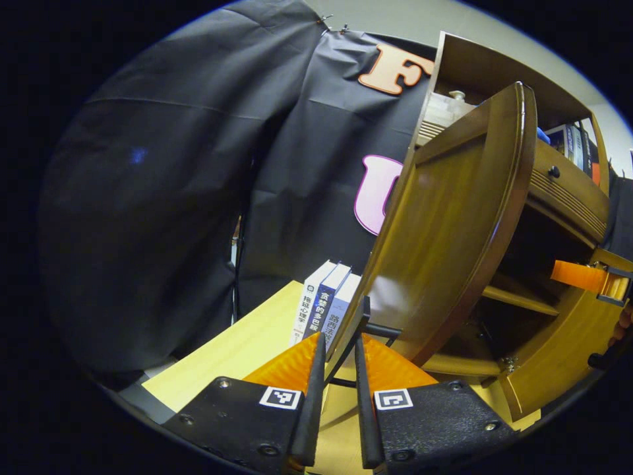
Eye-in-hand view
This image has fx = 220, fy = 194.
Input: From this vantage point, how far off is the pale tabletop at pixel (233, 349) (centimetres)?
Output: 41.9cm.
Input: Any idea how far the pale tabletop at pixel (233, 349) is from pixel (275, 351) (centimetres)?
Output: 10.9cm.
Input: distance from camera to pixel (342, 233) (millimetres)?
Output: 707mm.
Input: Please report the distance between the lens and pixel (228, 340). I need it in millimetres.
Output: 445mm.
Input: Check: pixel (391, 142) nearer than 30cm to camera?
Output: No.
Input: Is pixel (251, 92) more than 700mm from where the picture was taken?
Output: No.
